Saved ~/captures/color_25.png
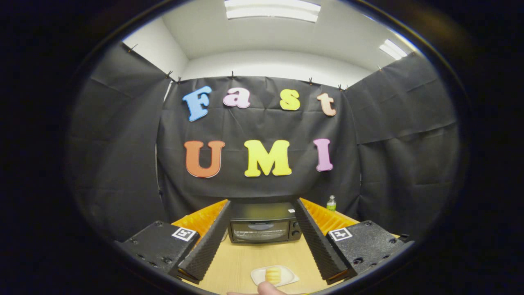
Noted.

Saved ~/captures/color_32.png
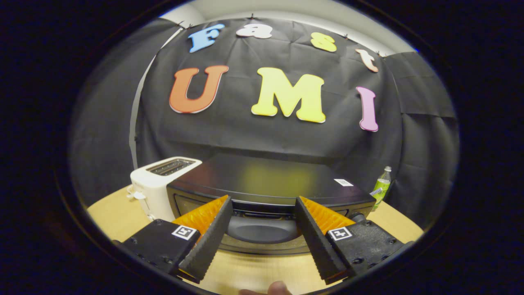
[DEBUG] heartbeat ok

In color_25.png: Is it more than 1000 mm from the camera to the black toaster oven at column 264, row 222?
No
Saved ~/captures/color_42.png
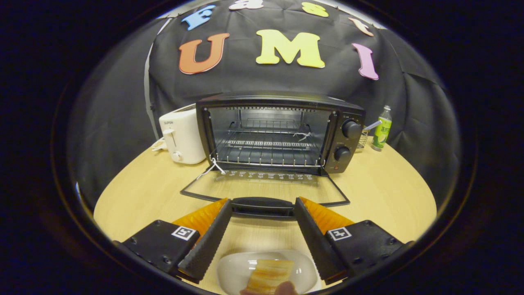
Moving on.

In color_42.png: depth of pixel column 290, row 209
144 mm
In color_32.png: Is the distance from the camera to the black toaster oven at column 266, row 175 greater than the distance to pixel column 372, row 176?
No
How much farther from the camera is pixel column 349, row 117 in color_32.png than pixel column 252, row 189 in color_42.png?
302 mm
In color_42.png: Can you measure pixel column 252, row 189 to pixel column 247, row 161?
77 mm
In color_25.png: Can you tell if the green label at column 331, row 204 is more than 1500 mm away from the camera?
No
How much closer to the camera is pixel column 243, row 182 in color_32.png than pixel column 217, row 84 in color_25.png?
807 mm
